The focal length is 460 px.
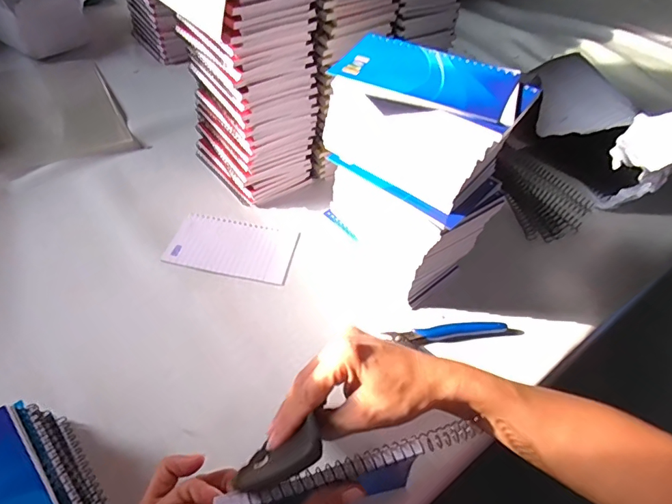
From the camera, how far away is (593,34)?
0.904m

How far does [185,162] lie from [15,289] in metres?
0.239

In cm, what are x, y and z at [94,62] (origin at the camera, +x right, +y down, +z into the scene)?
(-39.8, -31.3, 75.1)

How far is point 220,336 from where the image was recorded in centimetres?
43.1

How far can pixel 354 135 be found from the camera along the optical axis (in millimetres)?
384

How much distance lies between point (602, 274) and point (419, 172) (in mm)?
349

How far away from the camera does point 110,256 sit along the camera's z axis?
18.67 inches

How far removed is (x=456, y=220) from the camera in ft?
1.215

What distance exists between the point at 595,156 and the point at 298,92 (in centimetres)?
38.8

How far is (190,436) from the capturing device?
36.9 centimetres

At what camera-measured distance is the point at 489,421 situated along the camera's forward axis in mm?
321

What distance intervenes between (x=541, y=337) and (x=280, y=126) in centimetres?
34.6

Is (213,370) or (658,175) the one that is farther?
(658,175)

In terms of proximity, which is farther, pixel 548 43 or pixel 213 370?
pixel 548 43

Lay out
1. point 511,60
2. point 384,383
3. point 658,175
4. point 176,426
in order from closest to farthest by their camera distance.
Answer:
point 384,383
point 176,426
point 658,175
point 511,60

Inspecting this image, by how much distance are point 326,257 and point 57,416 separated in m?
0.274

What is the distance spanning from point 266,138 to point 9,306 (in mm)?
298

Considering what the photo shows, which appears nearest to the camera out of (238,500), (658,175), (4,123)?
(238,500)

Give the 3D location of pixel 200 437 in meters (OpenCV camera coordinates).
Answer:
(-0.110, 0.150, 0.368)

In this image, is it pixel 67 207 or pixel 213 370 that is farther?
pixel 67 207

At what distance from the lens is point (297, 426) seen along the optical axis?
0.299 metres

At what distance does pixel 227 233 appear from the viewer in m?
0.512

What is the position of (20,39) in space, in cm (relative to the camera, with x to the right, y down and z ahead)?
(-46.7, -31.6, 67.5)
